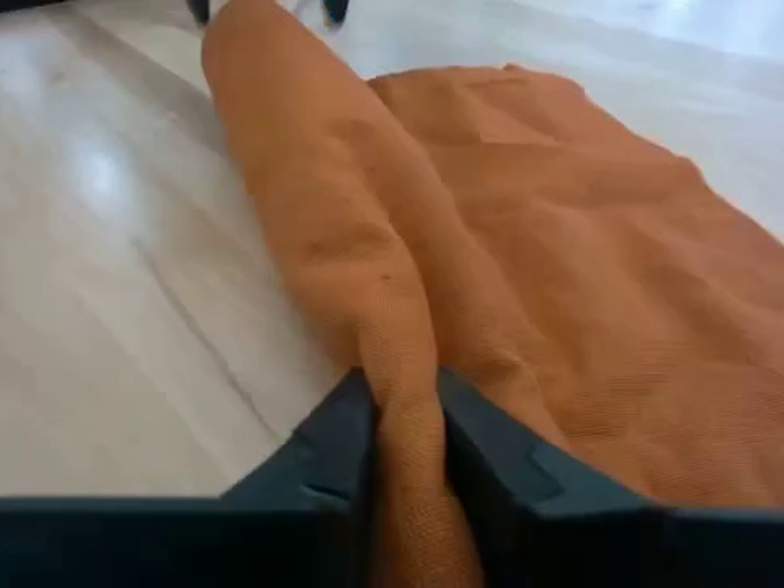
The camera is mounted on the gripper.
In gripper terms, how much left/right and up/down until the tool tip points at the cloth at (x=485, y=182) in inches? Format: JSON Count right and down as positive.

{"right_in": 1.3, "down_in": -1.2}

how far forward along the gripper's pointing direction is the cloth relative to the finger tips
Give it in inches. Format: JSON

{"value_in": 3.2}

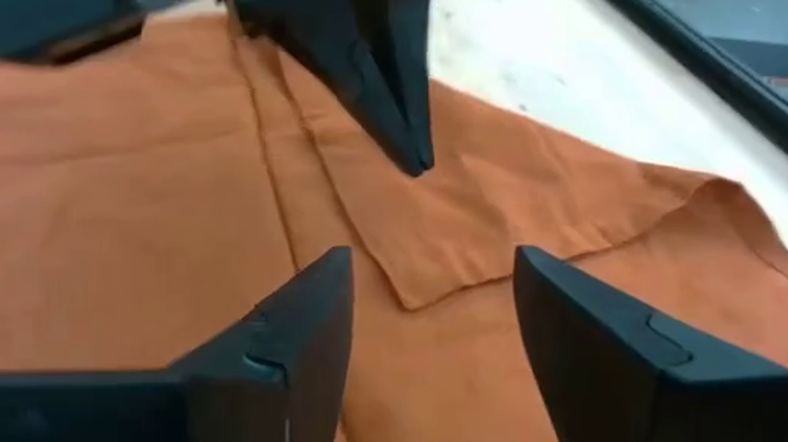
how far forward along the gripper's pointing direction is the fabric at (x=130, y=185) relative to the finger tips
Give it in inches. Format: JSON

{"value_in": 3.3}

